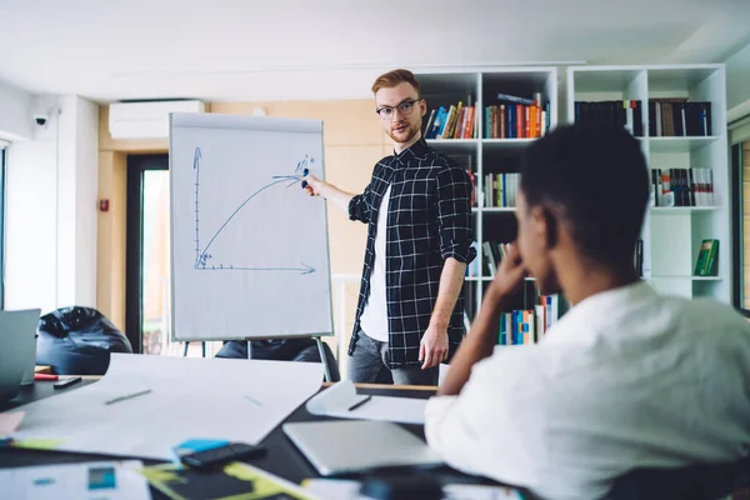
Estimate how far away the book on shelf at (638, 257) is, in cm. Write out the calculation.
Edges: (640, 238), (640, 276)
True size: about 23.6 cm
Apparent size = 276 - 238 = 38 px
Focal length: about 560 px
Depth = focal length * true size / apparent size = 560 * 23.6 / 38 = 347.8 cm
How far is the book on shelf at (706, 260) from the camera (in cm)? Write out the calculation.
Edges: (707, 238), (705, 276)
True size: about 23.7 cm
Apparent size = sqrt((707 - 705)^2 + (276 - 238)^2) = 38 px
Depth = focal length * true size / apparent size = 560 * 23.7 / 38 = 349.3 cm
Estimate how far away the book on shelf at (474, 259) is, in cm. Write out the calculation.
Edges: (476, 241), (470, 277)
True size: about 23.1 cm
Apparent size = sqrt((476 - 470)^2 + (277 - 241)^2) = 36 px
Depth = focal length * true size / apparent size = 560 * 23.1 / 36 = 359.3 cm
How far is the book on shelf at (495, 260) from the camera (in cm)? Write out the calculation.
Edges: (493, 242), (493, 276)
True size: about 21.6 cm
Apparent size = 276 - 242 = 34 px
Depth = focal length * true size / apparent size = 560 * 21.6 / 34 = 355.8 cm
